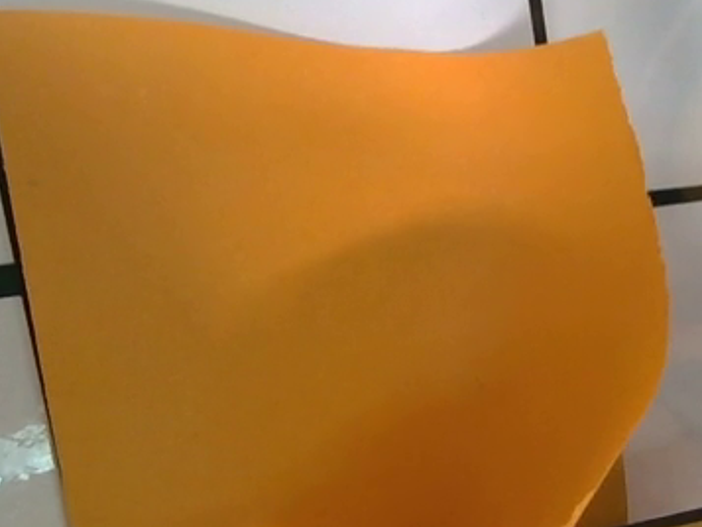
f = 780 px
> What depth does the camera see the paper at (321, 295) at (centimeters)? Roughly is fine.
The paper at (321, 295) sits about 12 cm away.
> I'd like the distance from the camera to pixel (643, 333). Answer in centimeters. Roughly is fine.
That's 16 cm.
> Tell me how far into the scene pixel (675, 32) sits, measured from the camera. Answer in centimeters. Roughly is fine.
Looks like 18 cm.
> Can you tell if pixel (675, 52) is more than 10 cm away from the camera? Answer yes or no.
yes
